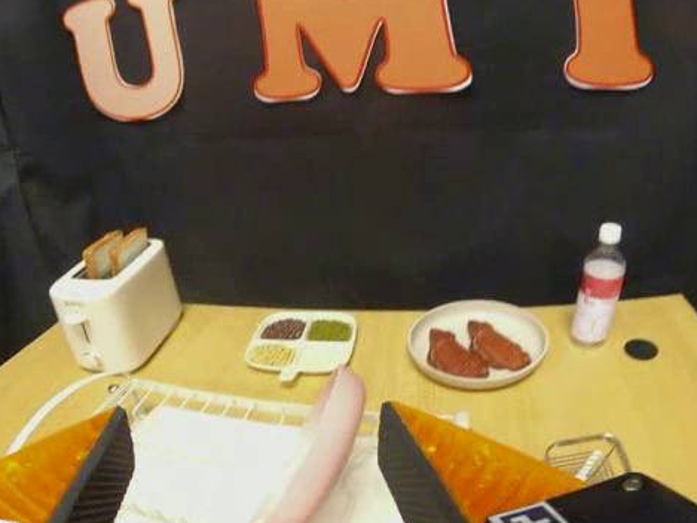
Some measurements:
The depth of the bottle at pixel column 599, row 284 is 57.2 centimeters.
distance from the spot at column 248, row 244 to the toaster at pixel column 116, row 303 is roughly 32.2 centimeters
distance from the bottle at pixel column 599, row 284 to the divided tray at pixel column 302, row 343 is roughly 41.5 centimeters
